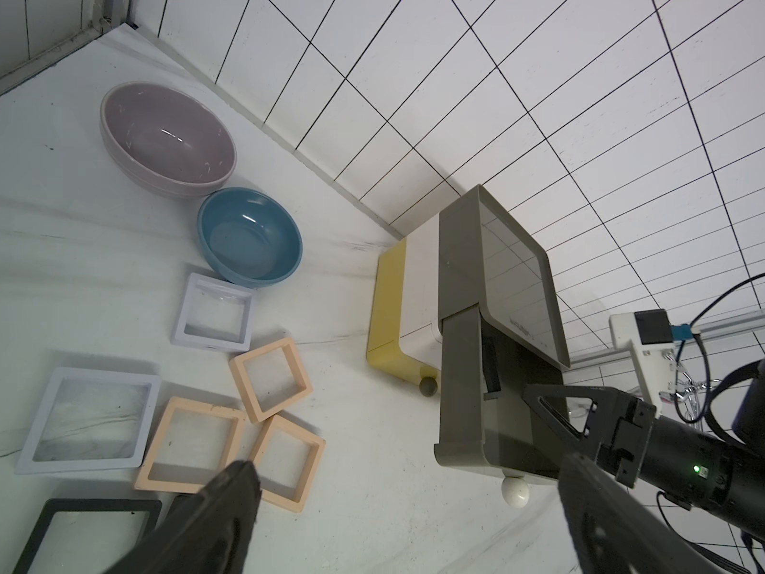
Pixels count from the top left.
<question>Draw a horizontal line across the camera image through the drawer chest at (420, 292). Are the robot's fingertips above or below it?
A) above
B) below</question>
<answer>B) below</answer>
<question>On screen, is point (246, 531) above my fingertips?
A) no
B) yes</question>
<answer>A) no</answer>
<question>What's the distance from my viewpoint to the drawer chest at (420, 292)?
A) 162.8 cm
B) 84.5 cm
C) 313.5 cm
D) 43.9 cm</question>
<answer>D) 43.9 cm</answer>
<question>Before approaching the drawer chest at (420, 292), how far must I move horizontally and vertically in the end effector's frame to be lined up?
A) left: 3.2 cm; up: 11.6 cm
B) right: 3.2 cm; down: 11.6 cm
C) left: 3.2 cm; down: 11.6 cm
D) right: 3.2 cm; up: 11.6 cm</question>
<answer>B) right: 3.2 cm; down: 11.6 cm</answer>
